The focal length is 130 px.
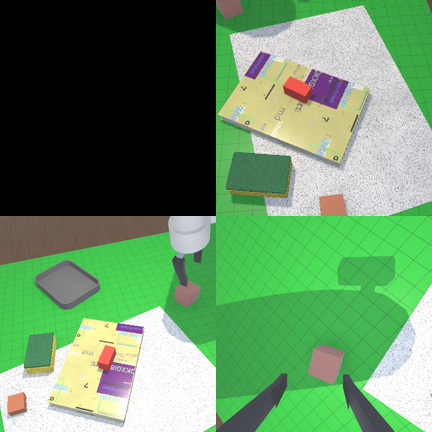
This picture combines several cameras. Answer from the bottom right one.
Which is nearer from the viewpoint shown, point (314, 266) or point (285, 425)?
point (314, 266)

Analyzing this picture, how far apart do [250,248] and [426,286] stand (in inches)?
13.84

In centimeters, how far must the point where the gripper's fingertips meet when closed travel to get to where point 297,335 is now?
12.8

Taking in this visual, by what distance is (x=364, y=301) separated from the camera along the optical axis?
0.733ft

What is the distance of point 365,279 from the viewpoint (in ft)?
0.73

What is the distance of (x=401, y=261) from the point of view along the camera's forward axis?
20.4cm

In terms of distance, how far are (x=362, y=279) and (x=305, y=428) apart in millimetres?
303

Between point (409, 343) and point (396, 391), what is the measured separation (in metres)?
0.08

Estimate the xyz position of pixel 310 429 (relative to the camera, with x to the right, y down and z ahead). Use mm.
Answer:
(-27, 209, 263)

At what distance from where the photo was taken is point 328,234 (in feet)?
0.79

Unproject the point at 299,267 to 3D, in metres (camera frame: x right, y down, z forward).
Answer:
(-0.049, -0.110, 0.261)

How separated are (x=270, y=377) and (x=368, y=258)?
11.88 inches

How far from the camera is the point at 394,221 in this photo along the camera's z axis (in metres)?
0.21

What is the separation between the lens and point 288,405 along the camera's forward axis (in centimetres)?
27.8

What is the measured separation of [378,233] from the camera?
21.3 cm

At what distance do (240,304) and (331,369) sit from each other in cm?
26.2

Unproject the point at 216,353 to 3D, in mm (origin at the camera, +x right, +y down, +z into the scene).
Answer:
(-279, 75, 346)

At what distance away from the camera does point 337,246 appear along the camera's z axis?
0.772 feet

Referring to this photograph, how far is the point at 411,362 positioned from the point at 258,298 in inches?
12.40

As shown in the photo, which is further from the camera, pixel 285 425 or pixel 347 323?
pixel 285 425

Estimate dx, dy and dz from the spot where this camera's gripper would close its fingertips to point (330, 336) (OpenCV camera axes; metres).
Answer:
(0.022, -0.042, 0.091)

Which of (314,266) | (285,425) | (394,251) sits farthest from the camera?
(285,425)

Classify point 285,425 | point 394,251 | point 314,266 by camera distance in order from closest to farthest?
point 394,251, point 314,266, point 285,425

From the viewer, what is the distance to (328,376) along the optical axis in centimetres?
20.3

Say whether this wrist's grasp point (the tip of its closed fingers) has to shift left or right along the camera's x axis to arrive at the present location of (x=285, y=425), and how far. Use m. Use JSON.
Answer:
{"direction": "left", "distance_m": 0.071}
